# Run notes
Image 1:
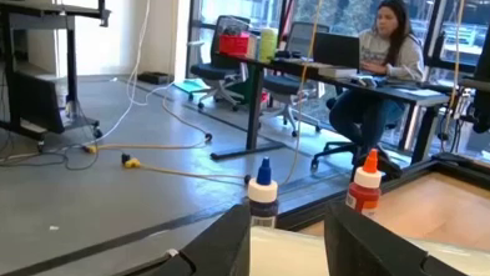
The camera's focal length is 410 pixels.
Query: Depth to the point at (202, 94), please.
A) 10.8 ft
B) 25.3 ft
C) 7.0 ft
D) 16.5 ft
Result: D) 16.5 ft
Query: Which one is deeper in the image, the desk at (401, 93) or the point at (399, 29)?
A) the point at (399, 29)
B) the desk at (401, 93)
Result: A) the point at (399, 29)
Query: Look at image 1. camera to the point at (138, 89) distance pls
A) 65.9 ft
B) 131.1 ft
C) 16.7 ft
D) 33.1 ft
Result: C) 16.7 ft
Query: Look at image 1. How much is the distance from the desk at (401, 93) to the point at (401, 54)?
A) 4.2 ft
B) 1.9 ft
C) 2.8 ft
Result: C) 2.8 ft
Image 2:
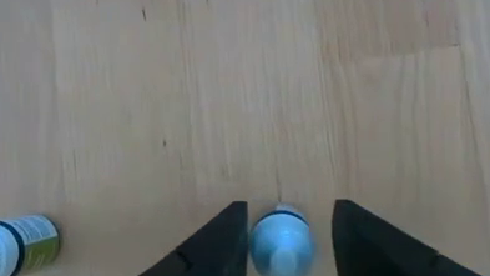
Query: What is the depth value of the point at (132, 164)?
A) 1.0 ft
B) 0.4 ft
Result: B) 0.4 ft
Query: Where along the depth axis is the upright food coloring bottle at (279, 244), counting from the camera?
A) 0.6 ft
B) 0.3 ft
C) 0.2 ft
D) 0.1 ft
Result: B) 0.3 ft
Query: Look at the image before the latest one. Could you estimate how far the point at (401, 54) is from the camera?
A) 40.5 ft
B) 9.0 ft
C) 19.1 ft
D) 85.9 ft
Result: B) 9.0 ft
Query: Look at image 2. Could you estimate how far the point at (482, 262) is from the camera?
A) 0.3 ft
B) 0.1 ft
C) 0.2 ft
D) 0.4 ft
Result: D) 0.4 ft
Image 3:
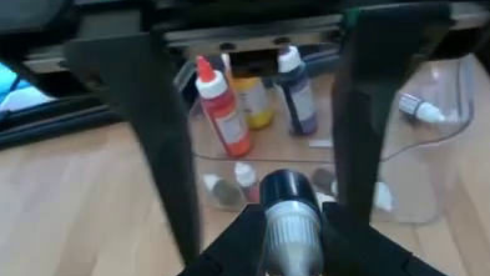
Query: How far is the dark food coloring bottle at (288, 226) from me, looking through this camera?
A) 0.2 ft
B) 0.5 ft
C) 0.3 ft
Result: C) 0.3 ft
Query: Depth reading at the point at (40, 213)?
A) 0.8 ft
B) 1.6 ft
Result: B) 1.6 ft
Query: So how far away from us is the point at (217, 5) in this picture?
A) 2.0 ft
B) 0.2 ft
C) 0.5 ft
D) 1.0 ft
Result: C) 0.5 ft
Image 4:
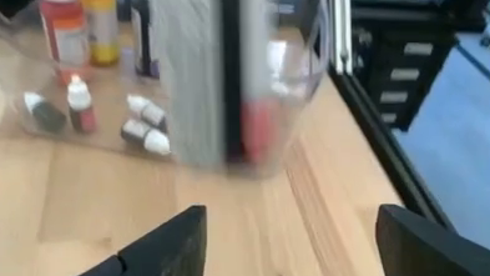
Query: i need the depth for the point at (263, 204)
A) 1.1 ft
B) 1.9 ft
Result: A) 1.1 ft
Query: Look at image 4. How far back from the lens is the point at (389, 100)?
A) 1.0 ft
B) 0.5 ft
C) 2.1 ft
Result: C) 2.1 ft
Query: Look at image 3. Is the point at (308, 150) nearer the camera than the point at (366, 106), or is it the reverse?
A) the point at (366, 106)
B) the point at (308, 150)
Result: A) the point at (366, 106)
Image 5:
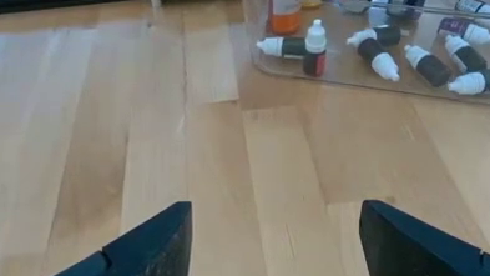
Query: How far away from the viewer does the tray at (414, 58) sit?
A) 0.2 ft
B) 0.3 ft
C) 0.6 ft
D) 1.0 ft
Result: D) 1.0 ft
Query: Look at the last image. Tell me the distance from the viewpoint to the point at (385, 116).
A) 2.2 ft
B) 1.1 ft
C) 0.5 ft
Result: B) 1.1 ft
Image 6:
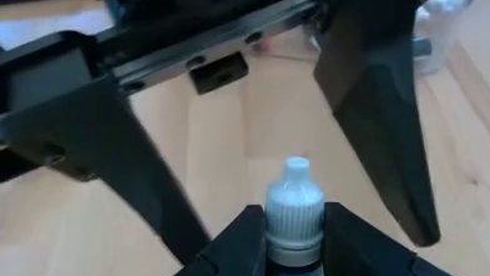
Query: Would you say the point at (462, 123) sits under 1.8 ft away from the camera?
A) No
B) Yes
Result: B) Yes
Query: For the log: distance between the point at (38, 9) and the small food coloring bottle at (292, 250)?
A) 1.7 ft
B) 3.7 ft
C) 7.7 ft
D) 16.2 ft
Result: A) 1.7 ft
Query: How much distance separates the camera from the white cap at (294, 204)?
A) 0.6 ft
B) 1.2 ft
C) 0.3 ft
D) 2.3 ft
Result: C) 0.3 ft
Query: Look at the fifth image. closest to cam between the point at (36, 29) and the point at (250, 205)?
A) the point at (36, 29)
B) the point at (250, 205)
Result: B) the point at (250, 205)
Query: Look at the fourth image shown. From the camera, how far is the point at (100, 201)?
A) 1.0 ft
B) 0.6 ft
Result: A) 1.0 ft
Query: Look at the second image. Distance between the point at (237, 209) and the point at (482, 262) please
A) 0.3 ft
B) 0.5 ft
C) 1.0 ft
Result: A) 0.3 ft
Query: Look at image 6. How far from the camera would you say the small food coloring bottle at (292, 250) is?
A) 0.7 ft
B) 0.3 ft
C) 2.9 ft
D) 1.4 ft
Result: B) 0.3 ft
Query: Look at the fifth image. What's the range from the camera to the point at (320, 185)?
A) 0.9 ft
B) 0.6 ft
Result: A) 0.9 ft
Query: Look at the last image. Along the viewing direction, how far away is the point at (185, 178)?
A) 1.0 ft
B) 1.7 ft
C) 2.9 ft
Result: A) 1.0 ft
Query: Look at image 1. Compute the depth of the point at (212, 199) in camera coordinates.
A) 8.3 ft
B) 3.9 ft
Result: A) 8.3 ft
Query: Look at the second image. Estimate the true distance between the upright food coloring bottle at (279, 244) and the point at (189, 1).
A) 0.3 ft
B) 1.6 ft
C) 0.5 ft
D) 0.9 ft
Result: A) 0.3 ft
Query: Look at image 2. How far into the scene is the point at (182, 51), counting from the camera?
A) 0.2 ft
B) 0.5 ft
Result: B) 0.5 ft
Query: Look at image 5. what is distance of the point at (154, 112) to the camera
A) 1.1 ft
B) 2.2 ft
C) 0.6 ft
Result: A) 1.1 ft
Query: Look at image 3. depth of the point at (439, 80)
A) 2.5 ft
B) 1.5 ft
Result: B) 1.5 ft
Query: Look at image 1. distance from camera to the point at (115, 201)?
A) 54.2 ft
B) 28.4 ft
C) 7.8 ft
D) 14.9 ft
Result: C) 7.8 ft
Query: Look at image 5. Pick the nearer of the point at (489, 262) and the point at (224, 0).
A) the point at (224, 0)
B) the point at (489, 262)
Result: B) the point at (489, 262)
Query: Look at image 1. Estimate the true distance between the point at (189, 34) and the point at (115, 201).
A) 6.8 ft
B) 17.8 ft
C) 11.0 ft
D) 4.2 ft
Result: C) 11.0 ft
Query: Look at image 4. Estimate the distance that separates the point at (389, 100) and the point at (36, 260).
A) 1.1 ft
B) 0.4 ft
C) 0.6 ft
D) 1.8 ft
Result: D) 1.8 ft
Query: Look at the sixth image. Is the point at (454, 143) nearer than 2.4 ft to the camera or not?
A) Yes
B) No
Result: A) Yes
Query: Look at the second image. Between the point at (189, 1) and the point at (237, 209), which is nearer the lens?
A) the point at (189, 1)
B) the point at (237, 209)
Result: B) the point at (237, 209)
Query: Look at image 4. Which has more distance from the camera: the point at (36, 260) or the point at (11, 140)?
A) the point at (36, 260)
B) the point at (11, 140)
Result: B) the point at (11, 140)
